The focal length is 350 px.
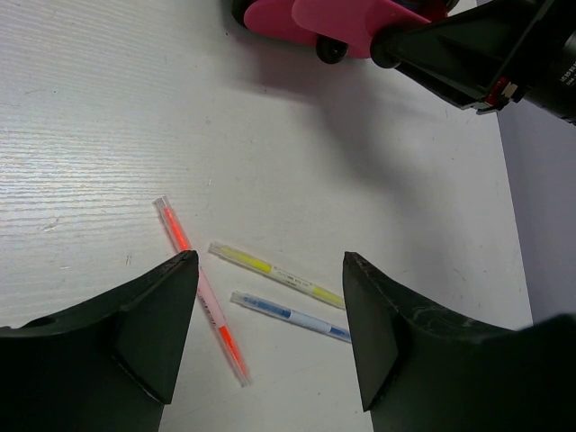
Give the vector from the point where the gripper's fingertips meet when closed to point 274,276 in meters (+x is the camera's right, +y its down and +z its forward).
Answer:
(0.000, 0.031, 0.145)

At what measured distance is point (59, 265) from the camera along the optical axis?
0.207 metres

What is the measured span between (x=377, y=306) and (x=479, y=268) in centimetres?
50.1

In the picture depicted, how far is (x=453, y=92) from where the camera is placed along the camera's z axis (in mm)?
294

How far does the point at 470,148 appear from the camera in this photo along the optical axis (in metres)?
0.552

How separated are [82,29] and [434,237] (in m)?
0.423

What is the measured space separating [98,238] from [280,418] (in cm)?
19.7

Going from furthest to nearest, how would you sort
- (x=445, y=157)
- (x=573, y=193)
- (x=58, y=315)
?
(x=573, y=193), (x=445, y=157), (x=58, y=315)

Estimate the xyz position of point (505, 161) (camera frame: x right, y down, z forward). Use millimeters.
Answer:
(404, -105, 631)

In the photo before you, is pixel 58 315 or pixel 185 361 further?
pixel 185 361

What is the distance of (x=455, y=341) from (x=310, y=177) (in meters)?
0.292

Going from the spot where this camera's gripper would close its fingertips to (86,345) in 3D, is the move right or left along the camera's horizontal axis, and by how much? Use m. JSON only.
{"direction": "left", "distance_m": 0.032}

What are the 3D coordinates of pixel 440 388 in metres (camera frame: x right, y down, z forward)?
(0.027, 0.029, 0.059)

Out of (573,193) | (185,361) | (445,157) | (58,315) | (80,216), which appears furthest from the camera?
(573,193)

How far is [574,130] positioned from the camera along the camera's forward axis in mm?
581

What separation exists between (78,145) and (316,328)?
0.233 metres

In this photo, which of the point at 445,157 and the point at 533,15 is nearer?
the point at 533,15

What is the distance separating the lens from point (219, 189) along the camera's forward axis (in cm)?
27.8

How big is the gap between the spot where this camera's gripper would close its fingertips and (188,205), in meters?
0.131

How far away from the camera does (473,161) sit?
55.2 centimetres

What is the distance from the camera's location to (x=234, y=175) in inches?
11.34

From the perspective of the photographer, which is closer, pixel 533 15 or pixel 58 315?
pixel 58 315

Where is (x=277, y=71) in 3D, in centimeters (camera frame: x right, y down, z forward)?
(-0.3, -13.9, 33.1)

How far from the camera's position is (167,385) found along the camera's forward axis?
113 mm

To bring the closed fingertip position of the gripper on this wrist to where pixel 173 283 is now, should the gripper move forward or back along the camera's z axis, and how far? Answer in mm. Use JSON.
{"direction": "back", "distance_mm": 32}

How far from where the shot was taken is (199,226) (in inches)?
10.39

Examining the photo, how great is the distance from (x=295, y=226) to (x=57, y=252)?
0.603 ft
